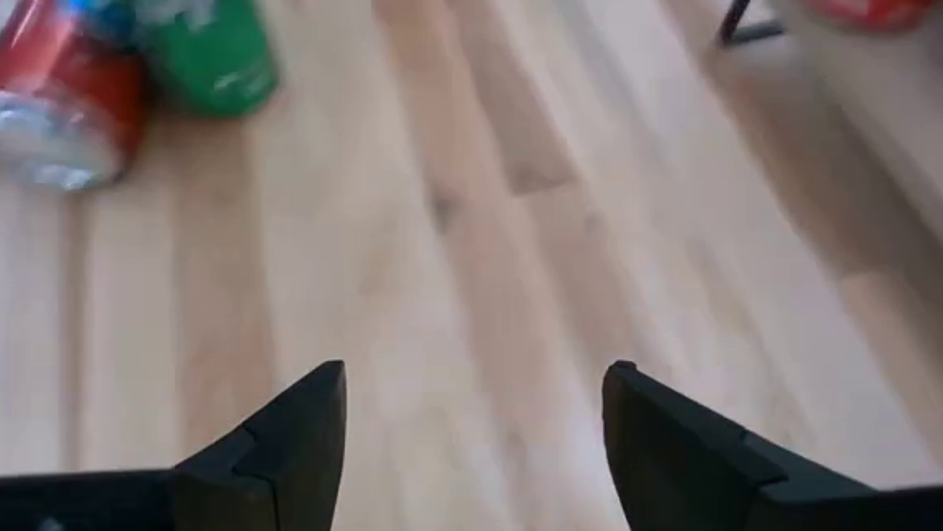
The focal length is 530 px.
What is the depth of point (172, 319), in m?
0.256
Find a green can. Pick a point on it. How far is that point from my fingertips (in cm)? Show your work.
Where the fingertips would meet: pixel (480, 385), depth ≈ 10.9 cm
Green can: pixel (203, 35), depth ≈ 24.7 cm
Forward = object depth - fingertip depth = 24.7 - 10.9 = 13.8 cm
Right of the fingertips ≈ -11.7 cm
Down from the fingertips ≈ -14.1 cm
Total distance = sqrt(forward^2 + right^2 + down^2) = sqrt(13.8^2 + (-11.7)^2 + (-14.1)^2) = 22.9 cm
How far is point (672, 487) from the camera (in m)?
0.077
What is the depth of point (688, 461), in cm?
7.3
